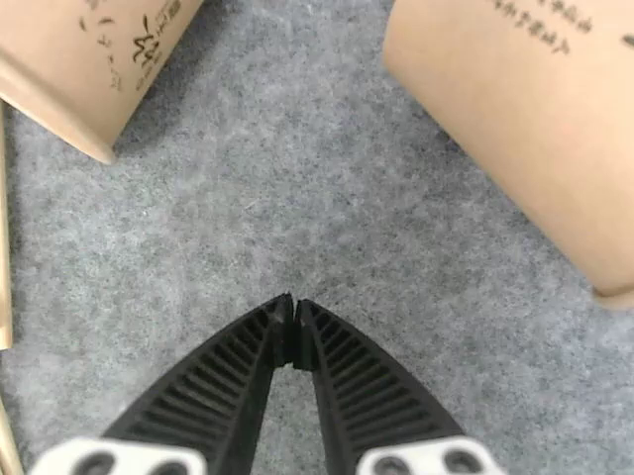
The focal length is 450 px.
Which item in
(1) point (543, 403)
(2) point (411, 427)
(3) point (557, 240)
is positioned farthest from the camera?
(1) point (543, 403)

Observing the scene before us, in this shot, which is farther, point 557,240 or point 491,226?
point 491,226

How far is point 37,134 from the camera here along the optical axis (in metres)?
0.157

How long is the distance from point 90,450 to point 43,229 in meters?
0.105

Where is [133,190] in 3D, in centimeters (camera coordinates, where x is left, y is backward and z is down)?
(6.5, -15.2, -1.6)

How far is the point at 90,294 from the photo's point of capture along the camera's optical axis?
14.7 centimetres

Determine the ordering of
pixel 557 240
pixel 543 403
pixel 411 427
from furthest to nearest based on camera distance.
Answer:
pixel 543 403 → pixel 557 240 → pixel 411 427

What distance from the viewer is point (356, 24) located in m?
0.154

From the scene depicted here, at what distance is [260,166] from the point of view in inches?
5.87

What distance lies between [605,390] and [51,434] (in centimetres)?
17.1

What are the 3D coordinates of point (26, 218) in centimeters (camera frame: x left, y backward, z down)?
(10.2, -15.3, -0.7)

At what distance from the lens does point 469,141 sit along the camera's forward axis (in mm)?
119

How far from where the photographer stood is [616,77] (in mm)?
82

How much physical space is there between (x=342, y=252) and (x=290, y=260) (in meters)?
0.017

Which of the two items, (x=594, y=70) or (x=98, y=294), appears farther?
(x=98, y=294)

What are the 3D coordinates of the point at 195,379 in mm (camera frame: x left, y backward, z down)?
(27, -94, 30)

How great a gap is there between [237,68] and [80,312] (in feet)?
0.318

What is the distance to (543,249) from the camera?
5.50 inches

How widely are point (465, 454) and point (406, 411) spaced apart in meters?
0.014

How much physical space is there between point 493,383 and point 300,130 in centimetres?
10.1

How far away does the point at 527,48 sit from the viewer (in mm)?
91

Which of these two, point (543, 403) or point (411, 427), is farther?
point (543, 403)

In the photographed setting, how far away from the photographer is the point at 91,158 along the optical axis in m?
0.155
